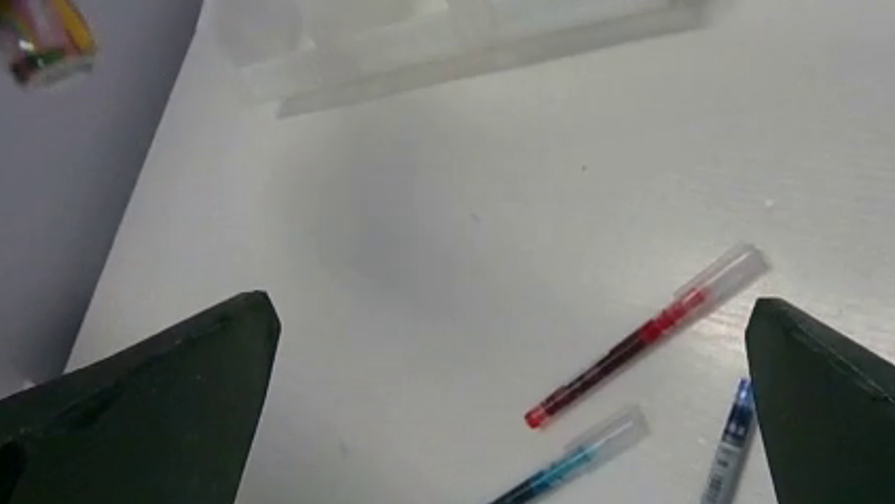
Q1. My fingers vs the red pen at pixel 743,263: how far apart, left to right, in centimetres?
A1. Right by 9.7 cm.

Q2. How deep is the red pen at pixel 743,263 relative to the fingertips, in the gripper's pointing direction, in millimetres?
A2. 142 mm.

